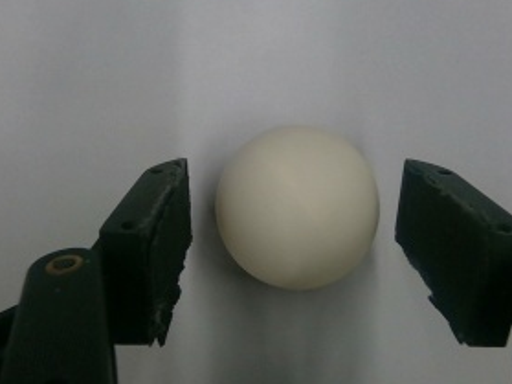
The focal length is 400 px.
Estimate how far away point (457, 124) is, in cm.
12.7
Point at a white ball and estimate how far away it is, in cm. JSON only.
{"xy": [296, 204], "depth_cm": 8.2}
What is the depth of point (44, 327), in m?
0.049
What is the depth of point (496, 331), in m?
0.069
